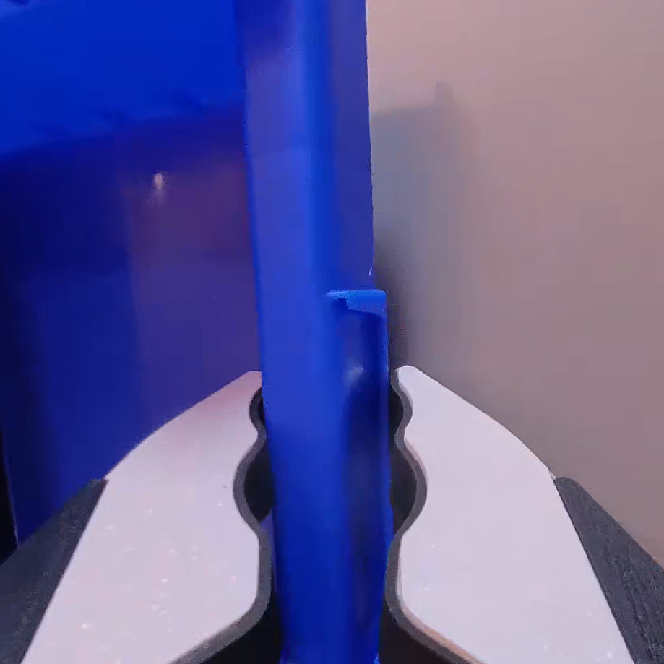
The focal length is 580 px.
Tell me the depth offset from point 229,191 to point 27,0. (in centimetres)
-4.1 cm
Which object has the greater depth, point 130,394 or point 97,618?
Point 130,394
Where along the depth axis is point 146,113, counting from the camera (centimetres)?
16.7 cm
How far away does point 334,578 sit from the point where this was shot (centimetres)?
10.4 cm
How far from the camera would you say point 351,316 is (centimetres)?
10.9 cm
